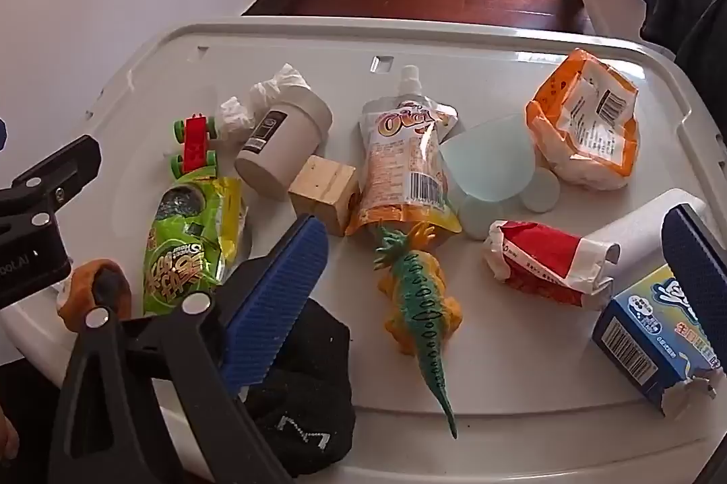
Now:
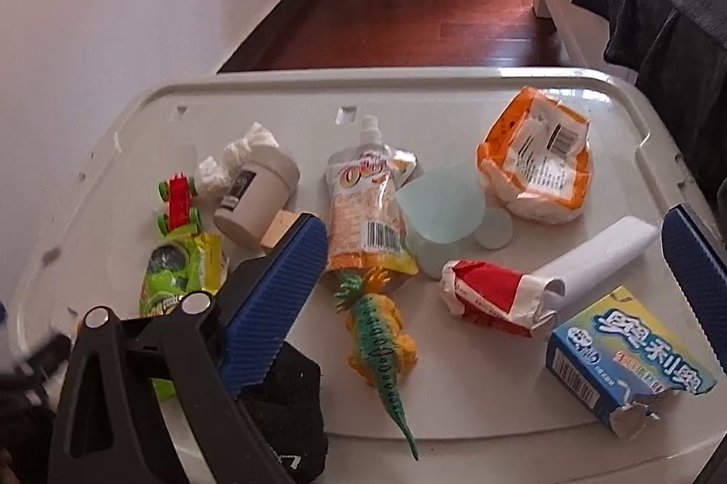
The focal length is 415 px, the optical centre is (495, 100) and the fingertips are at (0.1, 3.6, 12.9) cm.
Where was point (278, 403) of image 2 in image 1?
[305, 373]
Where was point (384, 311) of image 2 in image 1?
[430, 270]
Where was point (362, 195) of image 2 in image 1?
[404, 145]
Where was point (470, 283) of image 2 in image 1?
[520, 245]
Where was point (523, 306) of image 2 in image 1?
[582, 270]
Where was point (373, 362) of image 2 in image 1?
[417, 327]
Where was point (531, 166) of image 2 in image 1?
[582, 129]
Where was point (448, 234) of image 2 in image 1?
[494, 192]
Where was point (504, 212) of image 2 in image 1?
[551, 174]
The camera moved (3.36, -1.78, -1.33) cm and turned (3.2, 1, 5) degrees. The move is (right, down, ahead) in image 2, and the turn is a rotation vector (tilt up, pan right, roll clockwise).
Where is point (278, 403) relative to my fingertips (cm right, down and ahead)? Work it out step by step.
Match in image 1: (305, 373)
Lens distortion: too large to triangulate
Estimated depth ~ 13.8 cm
Right of the camera ~ -10.4 cm
Down from the camera ~ 14.5 cm
From the fingertips = (right, down, depth) - fingertips = (-10.4, 14.5, 13.8) - (0.1, 3.6, 12.9) = (-10.5, 10.9, 0.9) cm
Between the fingers? no
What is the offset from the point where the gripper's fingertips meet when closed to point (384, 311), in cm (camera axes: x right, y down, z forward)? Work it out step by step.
Match in image 1: (430, 270)
Lens distortion: too large to triangulate
Estimated depth ~ 20.2 cm
Right of the camera ~ -6.1 cm
Down from the camera ~ 11.6 cm
From the fingertips = (right, down, depth) - fingertips = (-6.1, 11.6, 20.2) - (0.1, 3.6, 12.9) = (-6.2, 8.0, 7.3) cm
Between the fingers? no
